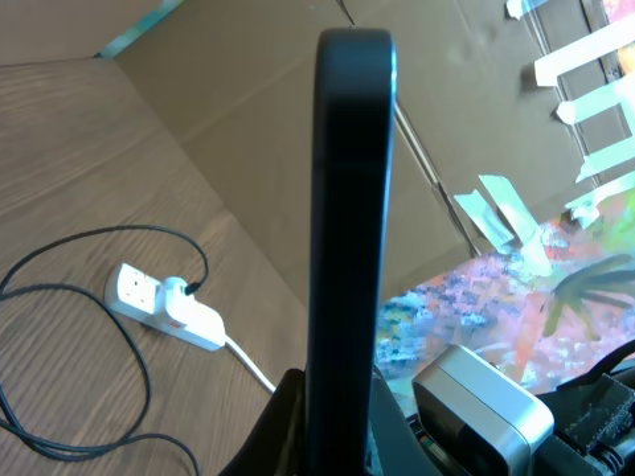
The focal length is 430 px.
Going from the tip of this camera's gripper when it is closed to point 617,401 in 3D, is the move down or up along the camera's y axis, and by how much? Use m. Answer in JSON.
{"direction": "down", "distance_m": 0.022}

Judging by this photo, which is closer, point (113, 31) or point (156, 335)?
point (156, 335)

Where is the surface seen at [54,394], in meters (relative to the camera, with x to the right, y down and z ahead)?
(-0.257, 0.154, 0.418)

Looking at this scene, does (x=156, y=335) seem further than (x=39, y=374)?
Yes

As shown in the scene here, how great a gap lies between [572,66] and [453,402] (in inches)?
37.32

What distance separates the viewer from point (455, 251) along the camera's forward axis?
1044mm

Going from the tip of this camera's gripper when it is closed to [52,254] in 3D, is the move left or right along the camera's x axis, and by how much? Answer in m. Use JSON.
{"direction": "left", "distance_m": 0.309}

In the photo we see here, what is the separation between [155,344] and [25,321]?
0.173 metres

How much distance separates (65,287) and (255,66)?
58.1 cm

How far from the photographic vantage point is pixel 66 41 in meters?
0.665

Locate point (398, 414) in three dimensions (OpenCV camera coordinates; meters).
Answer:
(0.013, 0.029, 0.070)

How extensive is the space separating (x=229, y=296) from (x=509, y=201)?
0.664 meters

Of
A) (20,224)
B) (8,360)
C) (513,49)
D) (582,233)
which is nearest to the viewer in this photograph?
(8,360)

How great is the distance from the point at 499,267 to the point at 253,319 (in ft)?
2.058

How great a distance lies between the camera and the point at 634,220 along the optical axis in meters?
1.005

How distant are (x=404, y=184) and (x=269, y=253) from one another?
35.7 centimetres

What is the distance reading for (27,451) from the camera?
1.214ft

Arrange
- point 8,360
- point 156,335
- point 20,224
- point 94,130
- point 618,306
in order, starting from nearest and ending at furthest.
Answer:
point 8,360 < point 20,224 < point 156,335 < point 94,130 < point 618,306

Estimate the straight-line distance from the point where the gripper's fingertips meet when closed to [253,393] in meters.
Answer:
0.670

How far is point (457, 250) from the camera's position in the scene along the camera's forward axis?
3.419 ft

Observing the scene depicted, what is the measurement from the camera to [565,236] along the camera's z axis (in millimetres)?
1029

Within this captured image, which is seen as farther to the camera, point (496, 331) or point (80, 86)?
point (496, 331)

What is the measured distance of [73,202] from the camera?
57.1cm

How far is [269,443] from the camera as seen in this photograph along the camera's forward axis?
6.0cm

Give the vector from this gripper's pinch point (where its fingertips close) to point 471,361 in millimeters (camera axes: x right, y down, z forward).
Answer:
(56, 10, 58)

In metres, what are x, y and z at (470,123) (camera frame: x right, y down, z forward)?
(0.326, -0.244, 0.914)

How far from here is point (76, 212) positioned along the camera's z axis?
1.855 feet
